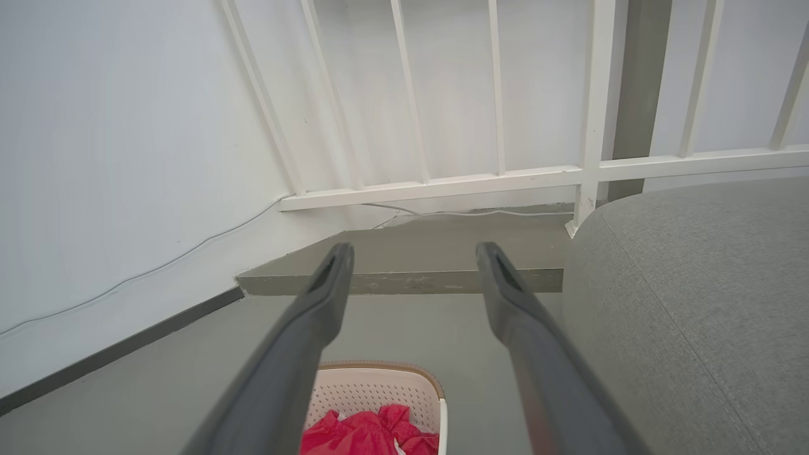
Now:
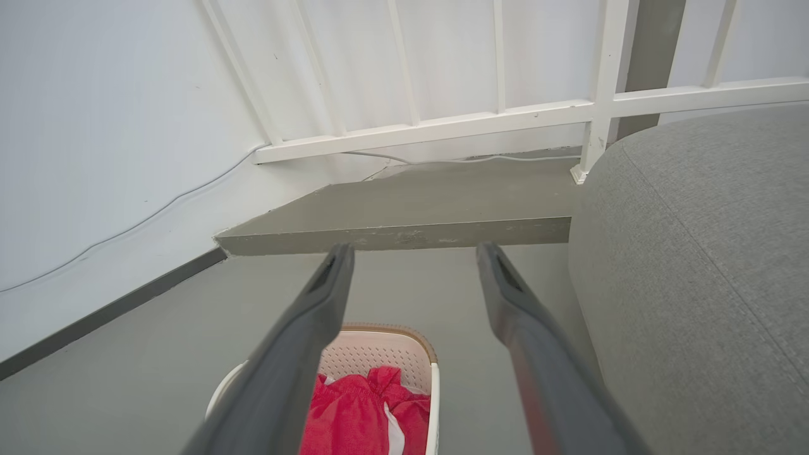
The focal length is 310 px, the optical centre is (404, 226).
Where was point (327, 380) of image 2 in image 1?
[340, 416]
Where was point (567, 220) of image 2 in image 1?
[561, 271]
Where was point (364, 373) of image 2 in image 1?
[375, 410]
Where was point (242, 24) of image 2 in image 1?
[280, 94]
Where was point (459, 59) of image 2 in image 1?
[464, 129]
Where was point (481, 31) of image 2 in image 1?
[484, 107]
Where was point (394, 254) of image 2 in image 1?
[403, 299]
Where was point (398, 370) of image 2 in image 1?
[407, 408]
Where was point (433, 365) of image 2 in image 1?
[442, 401]
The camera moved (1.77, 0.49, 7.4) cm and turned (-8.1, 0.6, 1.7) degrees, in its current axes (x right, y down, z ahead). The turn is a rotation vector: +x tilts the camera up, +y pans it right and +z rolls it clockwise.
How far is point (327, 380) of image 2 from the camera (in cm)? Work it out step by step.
In image 1: (340, 416)
Lens distortion: small
Corrected for the turn = (340, 416) rotated by (8.1, -0.6, -1.7) degrees = (346, 362)
Shift in x = 346 - 327 = 19 px
Pixels from centre = 346 - 404 = -58 px
Depth = (focal length × move right - pixels from centre × move ahead) / shift = (310 × 1.77 - (-58) × 7.4) / 19 = (548.7 - (-429.2)) / 19 = 977.9 / 19 = 51.5 cm
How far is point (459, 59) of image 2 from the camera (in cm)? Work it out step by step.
In image 1: (464, 129)
Lens distortion: small
Corrected for the turn = (464, 129) rotated by (8.1, -0.6, -1.7) degrees = (460, 77)
Shift in y = 77 - 59 = 18 px
Pixels from centre = 77 - 226 = -149 px
Depth = (focal length × move down - pixels from centre × move ahead) / shift = (310 × 0.49 - (-149) × 7.4) / 18 = (151.9 - (-1102.6)) / 18 = 1254.5 / 18 = 69.7 cm
